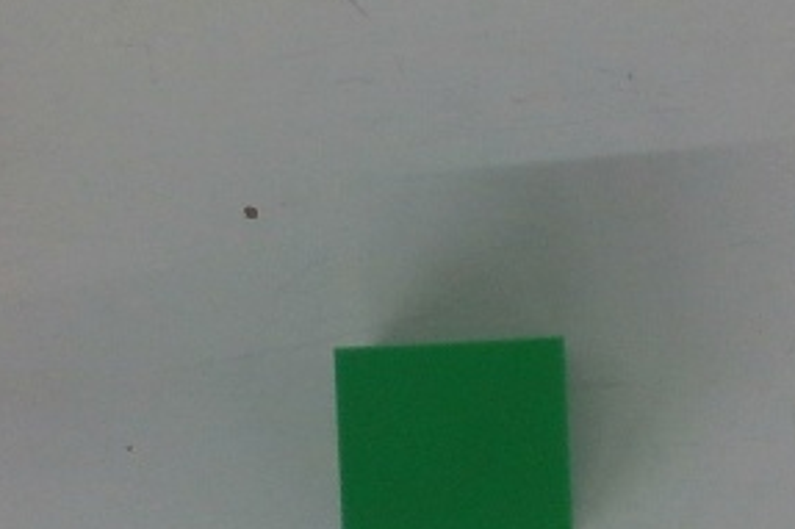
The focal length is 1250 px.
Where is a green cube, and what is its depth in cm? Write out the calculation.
Location: (450, 408)
Endpoints: (342, 463), (566, 452)
Size in pixels = √((566 − 342)² + (463 − 452)²) = 224 px
Actual size ≈ 4.8 cm
Depth = focal length × actual size ÷ size in pixels = 1250 × 4.8 ÷ 224 = 26.8 cm
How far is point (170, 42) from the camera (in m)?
0.325
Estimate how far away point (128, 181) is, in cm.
32.6
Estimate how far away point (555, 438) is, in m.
0.264
